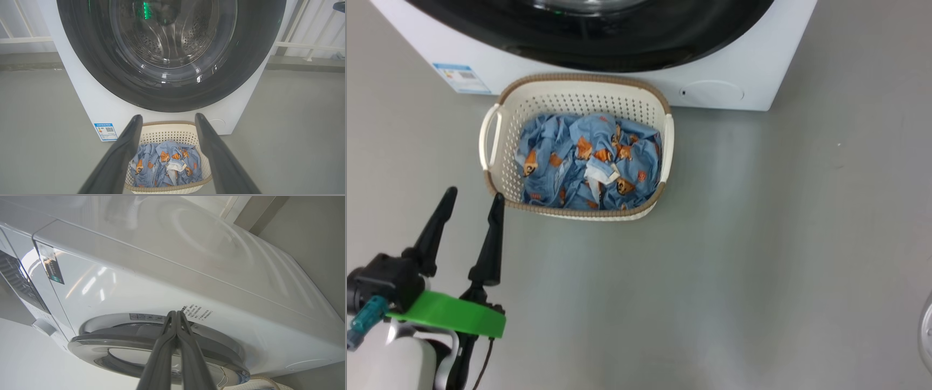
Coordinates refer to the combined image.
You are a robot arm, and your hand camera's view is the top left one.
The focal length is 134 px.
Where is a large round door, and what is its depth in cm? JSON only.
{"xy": [94, 67], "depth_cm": 32.8}
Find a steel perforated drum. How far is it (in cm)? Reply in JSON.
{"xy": [167, 40], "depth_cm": 37.9}
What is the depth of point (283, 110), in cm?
78.3
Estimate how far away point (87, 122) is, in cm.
64.1
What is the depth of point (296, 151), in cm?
56.4
